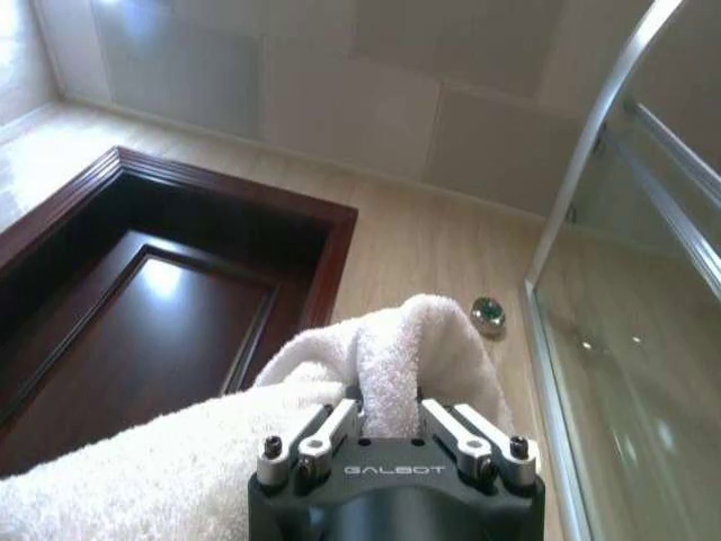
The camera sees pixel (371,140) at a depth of 128.2 centimeters.
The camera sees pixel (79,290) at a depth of 97.8 centimeters.
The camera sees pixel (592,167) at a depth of 84.9 centimeters.
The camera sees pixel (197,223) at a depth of 116.4 centimeters.
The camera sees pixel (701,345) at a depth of 51.3 centimeters.
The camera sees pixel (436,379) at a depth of 21.8 centimeters.
